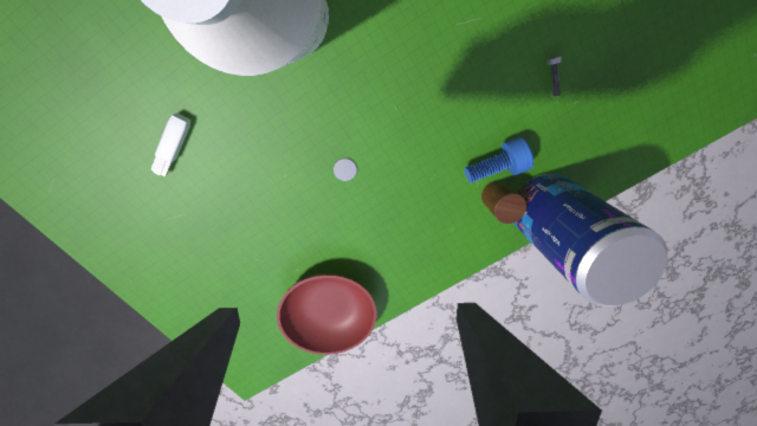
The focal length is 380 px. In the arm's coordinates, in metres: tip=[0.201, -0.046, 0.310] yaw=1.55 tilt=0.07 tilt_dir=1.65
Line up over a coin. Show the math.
Coin: pixel (344, 169)
Going straight down, the gripper lands at: (344, 155)
Gap right in the image ≈ 0.000 m
Gap up in the image ≈ -0.013 m
Image right, in the arm's axes = (cos(yaw), sin(yaw)) = (cos(1.55), sin(1.55)) = (0.021, 1.000)
Image up, in the arm's axes = (-sin(yaw), cos(yaw)) = (-1.000, 0.021)
Move = gap right × image right + gap up × image up = 0.000 × (0.021, 1.000) + (-0.013) × (-1.000, 0.021) = (0.013, 0.000) m
Goal = tip + move = (0.201, -0.046) + (0.013, 0.000) = (0.214, -0.046) m
Distance to move = √(0.013² + 0.000²) = 0.013 m
Lined up before the move (within 0.02 m)? 0.013 < 0.02, so yes
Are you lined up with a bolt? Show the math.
Bolt: pixel (510, 159)
Going straight down, the gripper lands at: (344, 155)
Gap right in the image ≈ 0.144 m
Gap up in the image ≈ -0.002 m
Image right, in the arm's axes = (cos(yaw), sin(yaw)) = (cos(1.55), sin(1.55)) = (0.021, 1.000)
Image up, in the arm's axes = (-sin(yaw), cos(yaw)) = (-1.000, 0.021)
Move = gap right × image right + gap up × image up = 0.144 × (0.021, 1.000) + (-0.002) × (-1.000, 0.021) = (0.005, 0.144) m
Goal = tip + move = (0.201, -0.046) + (0.005, 0.144) = (0.206, 0.098) m
Distance to move = √(0.005² + 0.144²) = 0.144 m
Lined up (within 0.02 m)? 0.144 ≥ 0.02, so no
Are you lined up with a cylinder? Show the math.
Cylinder: pixel (503, 201)
Going straight down, the gripper lands at: (344, 155)
Gap right in the image ≈ 0.137 m
Gap up in the image ≈ -0.036 m
Image right, in the arm's axes = (cos(yaw), sin(yaw)) = (cos(1.55), sin(1.55)) = (0.021, 1.000)
Image up, in the arm's axes = (-sin(yaw), cos(yaw)) = (-1.000, 0.021)
Move = gap right × image right + gap up × image up = 0.137 × (0.021, 1.000) + (-0.036) × (-1.000, 0.021) = (0.039, 0.136) m
Goal = tip + move = (0.201, -0.046) + (0.039, 0.136) = (0.240, 0.090) m
Distance to move = √(0.039² + 0.136²) = 0.141 m
Lined up (within 0.02 m)? 0.141 ≥ 0.02, so no
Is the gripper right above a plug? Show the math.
Plug: pixel (170, 143)
Going straight down, the gripper lands at: (344, 155)
Gap right in the image ≈ -0.139 m
Gap up in the image ≈ 0.018 m
Image right, in the arm's axes = (cos(yaw), sin(yaw)) = (cos(1.55), sin(1.55)) = (0.021, 1.000)
Image up, in the arm's axes = (-sin(yaw), cos(yaw)) = (-1.000, 0.021)
Move = gap right × image right + gap up × image up = -0.139 × (0.021, 1.000) + 0.018 × (-1.000, 0.021) = (-0.021, -0.139) m
Goal = tip + move = (0.201, -0.046) + (-0.021, -0.139) = (0.180, -0.185) m
Distance to move = √((-0.021)² + (-0.139)²) = 0.141 m
Lined up (within 0.02 m)? 0.141 ≥ 0.02, so no
